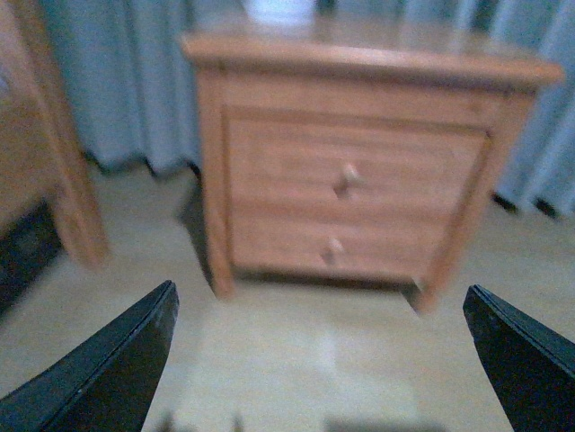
**Question:** What's the depth to the knob there seen at (346, 180)? No need to be exact.
**Answer:** Approximately 53 cm

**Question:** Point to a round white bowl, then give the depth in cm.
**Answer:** Not found

